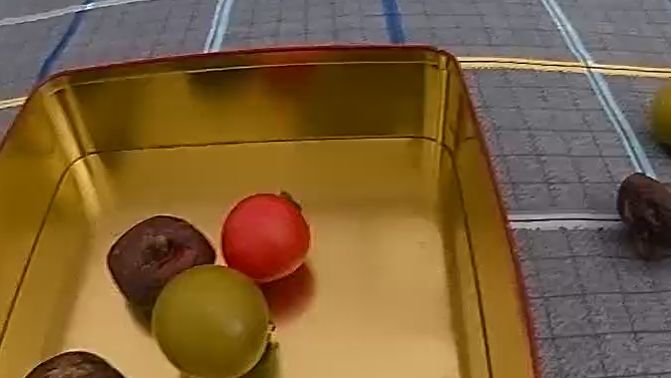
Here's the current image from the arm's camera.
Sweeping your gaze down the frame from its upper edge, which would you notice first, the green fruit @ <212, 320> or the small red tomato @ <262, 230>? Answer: The small red tomato
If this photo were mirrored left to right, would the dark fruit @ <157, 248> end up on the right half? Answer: Yes
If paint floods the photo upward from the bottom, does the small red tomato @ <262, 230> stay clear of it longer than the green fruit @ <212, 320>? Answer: Yes
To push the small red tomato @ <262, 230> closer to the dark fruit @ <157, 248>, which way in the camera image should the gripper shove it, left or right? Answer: Left
